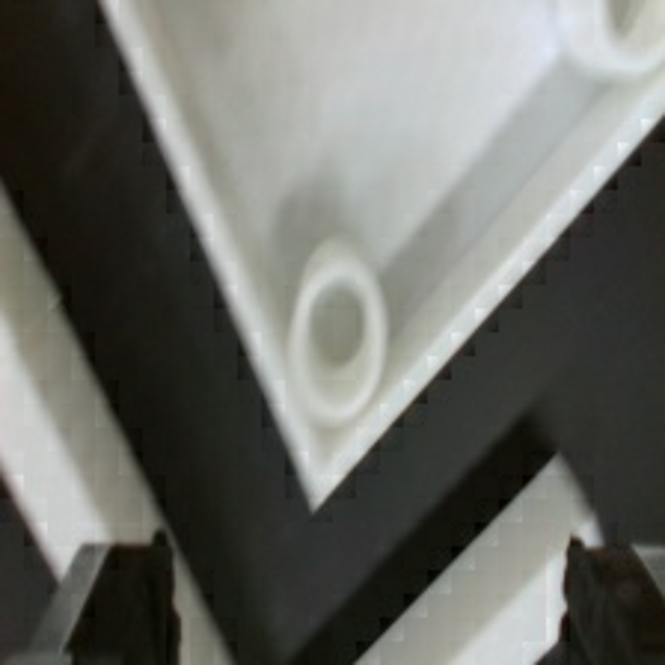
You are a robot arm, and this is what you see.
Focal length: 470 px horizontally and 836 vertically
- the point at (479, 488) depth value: 20.2 centimetres.
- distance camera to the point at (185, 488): 19.7 centimetres.
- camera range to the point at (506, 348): 19.2 centimetres.
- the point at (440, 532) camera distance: 20.6 centimetres.
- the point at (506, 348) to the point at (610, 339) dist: 4.3 centimetres.
